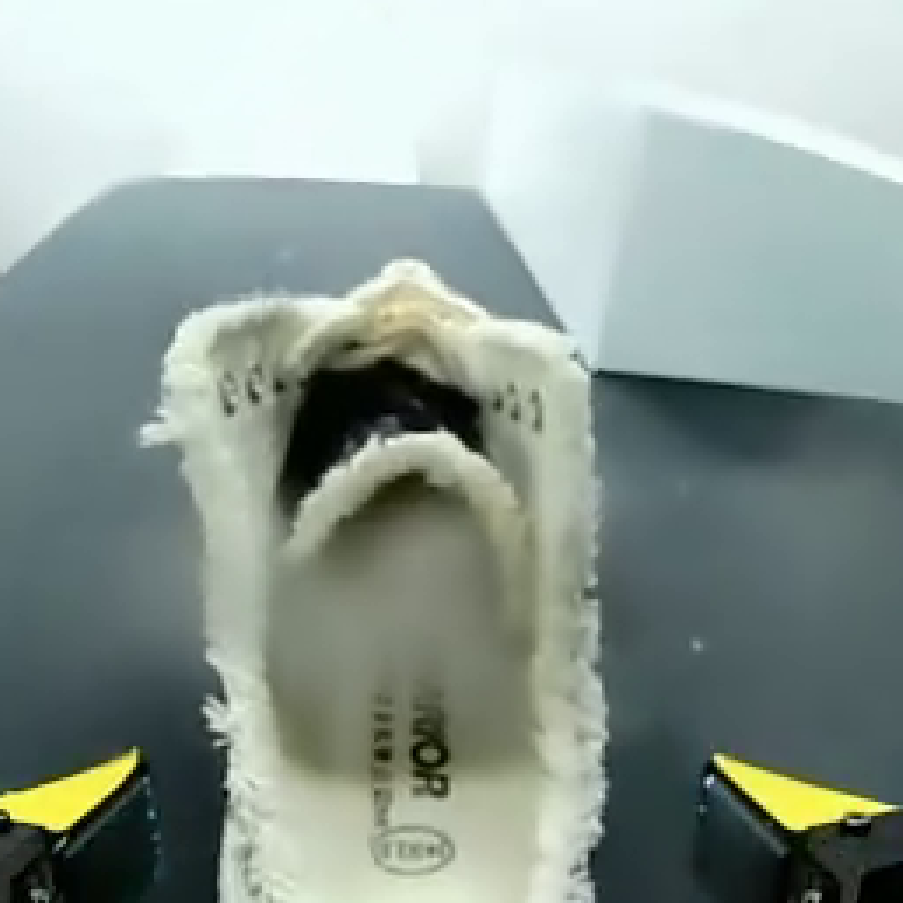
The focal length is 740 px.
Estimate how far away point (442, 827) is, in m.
0.14
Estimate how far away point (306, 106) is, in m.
1.34
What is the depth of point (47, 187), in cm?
136.3
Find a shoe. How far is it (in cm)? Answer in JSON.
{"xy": [386, 442], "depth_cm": 15.2}
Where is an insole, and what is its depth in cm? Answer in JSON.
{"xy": [397, 652], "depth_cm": 16.2}
